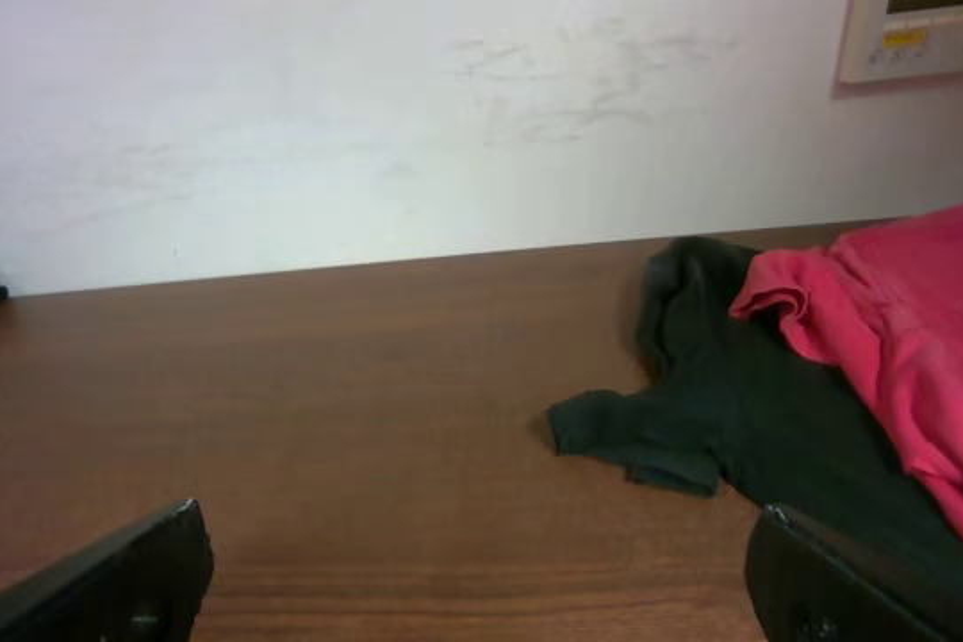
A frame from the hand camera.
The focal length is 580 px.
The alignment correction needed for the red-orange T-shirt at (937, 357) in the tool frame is 28.0 centimeters right and 9.6 centimeters down.
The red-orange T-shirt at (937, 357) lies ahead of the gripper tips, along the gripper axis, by 24.0 centimeters.
